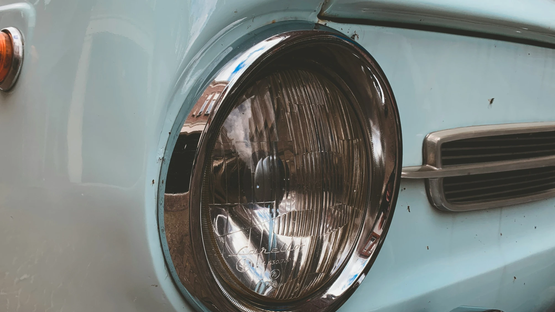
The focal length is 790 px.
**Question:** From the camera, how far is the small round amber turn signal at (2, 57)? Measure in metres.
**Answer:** 0.580 metres, roughly.

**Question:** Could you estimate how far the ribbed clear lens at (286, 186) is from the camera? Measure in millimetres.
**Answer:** That's 595 millimetres.

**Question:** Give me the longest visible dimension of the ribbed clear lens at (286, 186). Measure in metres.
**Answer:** It comes to about 0.172 metres.

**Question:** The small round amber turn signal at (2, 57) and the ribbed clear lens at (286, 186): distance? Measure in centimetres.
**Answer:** Roughly 22.8 centimetres.

